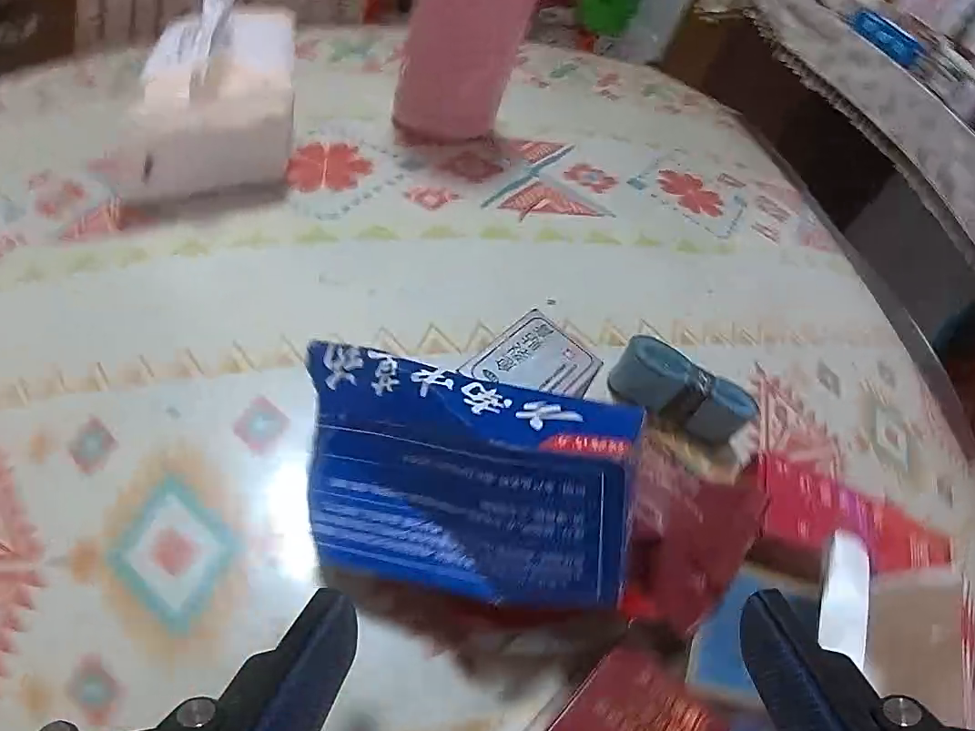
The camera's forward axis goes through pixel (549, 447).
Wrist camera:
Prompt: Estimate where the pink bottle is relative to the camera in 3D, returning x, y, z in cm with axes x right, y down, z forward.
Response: (-4.3, -22.1, 25.5)

